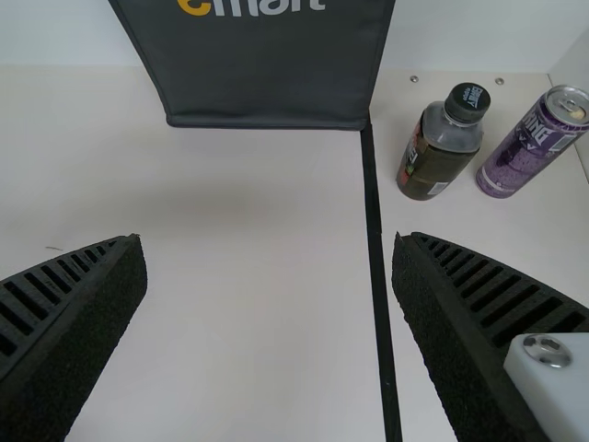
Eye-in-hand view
**what is distance of pixel (x=88, y=424) to the camera
No need to be exact.**
Looks like 373 millimetres.

**what is distance of pixel (x=398, y=200) to the camera
No need to be exact.**
Looks like 497 millimetres.

**what is distance of pixel (x=163, y=151) to the camera
No need to be exact.**
Looks like 523 millimetres.

**what is distance of pixel (x=421, y=378) to the camera
No need to be exact.**
Looks like 400 millimetres.

**what is distance of pixel (x=265, y=214) to the camera
No need to be exact.**
Looks like 483 millimetres.

**what is distance of pixel (x=438, y=180) to the camera
No need to be exact.**
Looks like 440 millimetres.

